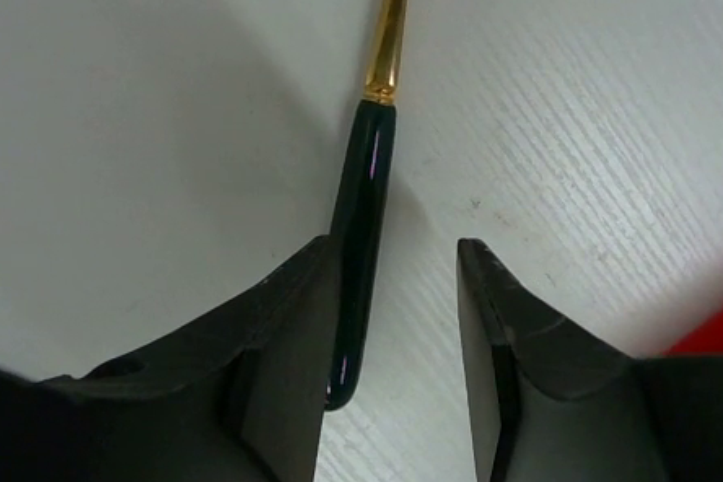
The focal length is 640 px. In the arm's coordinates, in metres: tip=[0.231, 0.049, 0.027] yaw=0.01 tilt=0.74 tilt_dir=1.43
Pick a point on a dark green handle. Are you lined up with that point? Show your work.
Dark green handle: pixel (368, 153)
Going straight down, the gripper lands at: (400, 226)
Error right in the image ≈ -0.009 m
Error up in the image ≈ 0.020 m
Image right, in the arm's axes = (cos(yaw), sin(yaw)) = (cos(0.01), sin(0.01)) = (1.000, 0.010)
Image up, in the arm's axes = (-sin(yaw), cos(yaw)) = (-0.010, 1.000)
Move = error right · image right + error up · image up = -0.009 · (1.000, 0.010) + 0.020 · (-0.010, 1.000) = (-0.009, 0.020) m
New position = tip + move = (0.231, 0.049) + (-0.009, 0.020) = (0.222, 0.069) m
Length of the move = √((-0.009)² + 0.020²) = 0.022 m
Lined up (within 0.02 m)? 0.022 ≥ 0.02, so no
